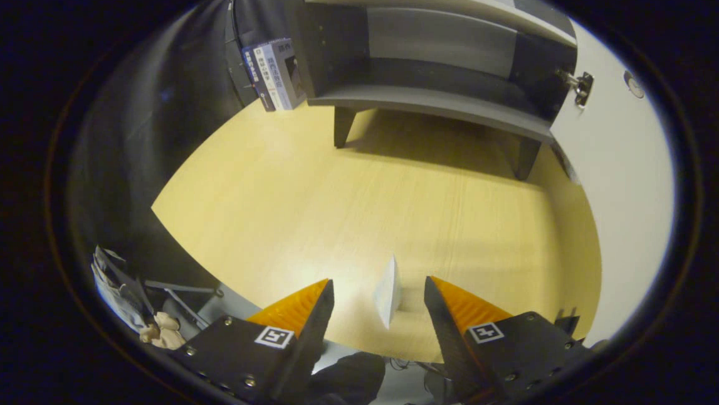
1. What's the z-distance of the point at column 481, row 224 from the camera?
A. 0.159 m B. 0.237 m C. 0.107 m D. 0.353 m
B.
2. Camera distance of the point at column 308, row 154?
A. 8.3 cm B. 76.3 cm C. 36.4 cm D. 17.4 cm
C.
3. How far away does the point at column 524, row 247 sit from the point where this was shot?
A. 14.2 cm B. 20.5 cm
B.
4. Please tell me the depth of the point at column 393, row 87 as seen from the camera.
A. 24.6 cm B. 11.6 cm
A.
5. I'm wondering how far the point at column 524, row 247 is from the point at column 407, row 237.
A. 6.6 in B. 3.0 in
A.
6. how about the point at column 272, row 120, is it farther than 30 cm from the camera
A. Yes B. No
A.
